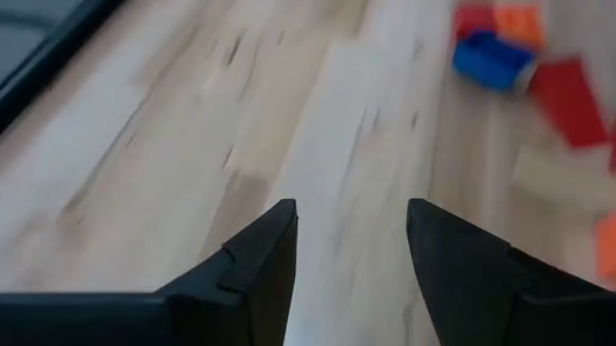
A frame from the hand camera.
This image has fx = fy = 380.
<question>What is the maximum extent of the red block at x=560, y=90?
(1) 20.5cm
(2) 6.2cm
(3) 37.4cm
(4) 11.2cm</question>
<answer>(2)</answer>
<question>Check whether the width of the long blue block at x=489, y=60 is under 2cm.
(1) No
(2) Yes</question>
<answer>(1)</answer>
